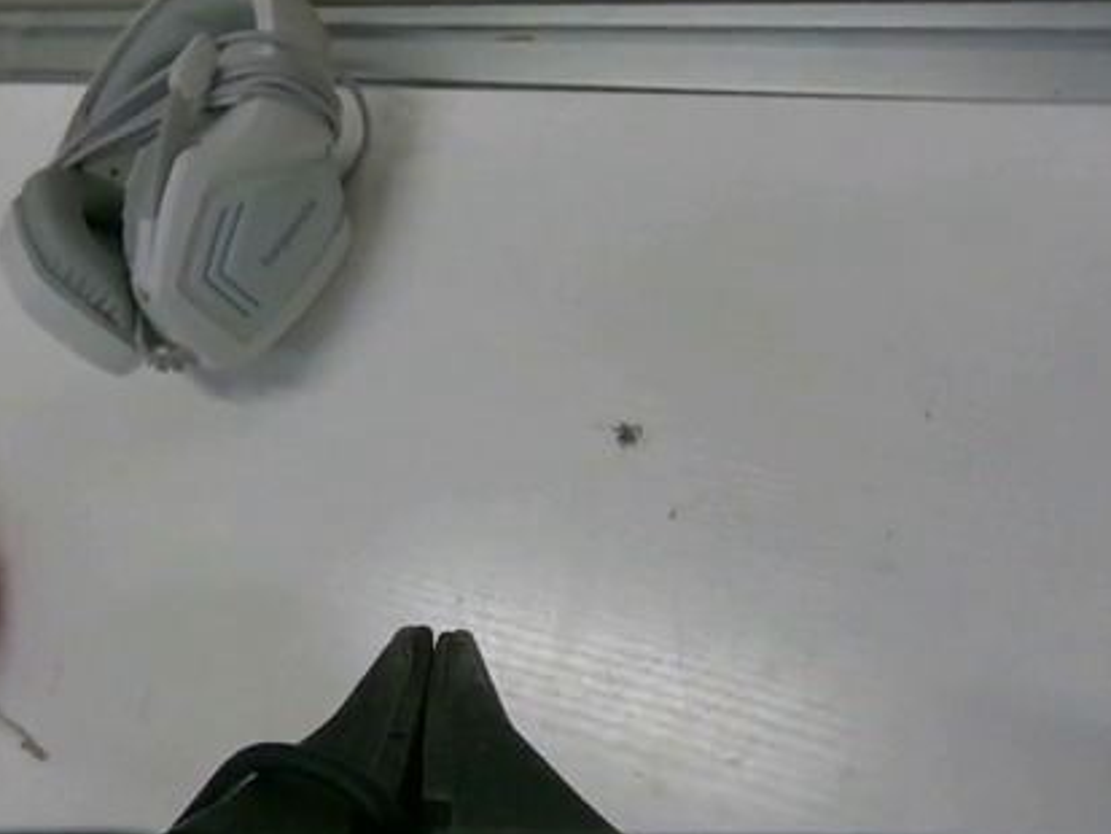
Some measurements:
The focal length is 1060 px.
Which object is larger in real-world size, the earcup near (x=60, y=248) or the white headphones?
The white headphones
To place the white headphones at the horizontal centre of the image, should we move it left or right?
Right
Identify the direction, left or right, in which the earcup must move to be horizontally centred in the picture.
Right
